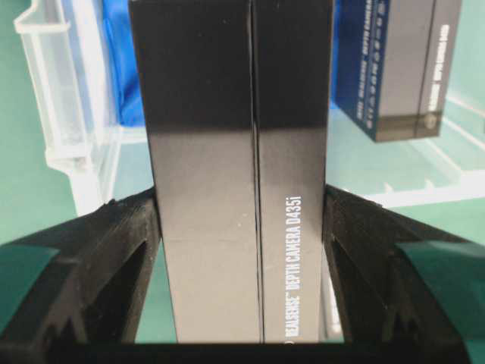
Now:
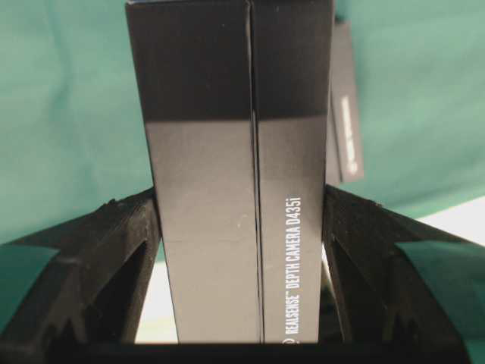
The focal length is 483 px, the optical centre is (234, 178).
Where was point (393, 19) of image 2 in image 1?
hidden
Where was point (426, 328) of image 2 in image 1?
on the gripper
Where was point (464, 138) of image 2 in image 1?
hidden
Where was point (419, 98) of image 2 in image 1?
hidden
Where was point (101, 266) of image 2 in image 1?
on the gripper
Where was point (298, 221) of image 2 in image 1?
moved
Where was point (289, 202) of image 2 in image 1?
moved
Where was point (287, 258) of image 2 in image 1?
moved
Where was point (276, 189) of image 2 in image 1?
moved
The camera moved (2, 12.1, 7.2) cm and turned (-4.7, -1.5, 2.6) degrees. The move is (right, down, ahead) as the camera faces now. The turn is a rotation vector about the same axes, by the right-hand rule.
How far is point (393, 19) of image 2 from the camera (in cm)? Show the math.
Match in image 1: hidden, so can't triangulate
Depth: about 45.1 cm
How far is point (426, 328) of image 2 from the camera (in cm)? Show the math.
Match in image 1: it moves with the camera, so can't triangulate
Depth: about 8.6 cm
